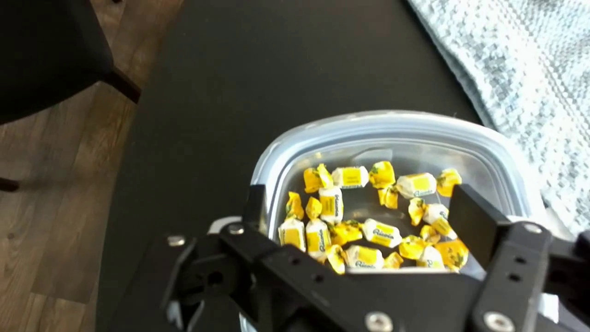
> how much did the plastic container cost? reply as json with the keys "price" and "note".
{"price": null, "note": "can't tell the price from the photo"}
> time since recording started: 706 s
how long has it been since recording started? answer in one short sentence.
it's been 706 seconds since recording started.
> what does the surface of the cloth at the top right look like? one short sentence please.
it has a mottled, woven-looking texture in pale blue and white.
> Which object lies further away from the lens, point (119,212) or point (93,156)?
point (93,156)
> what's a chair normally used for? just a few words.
sitting on
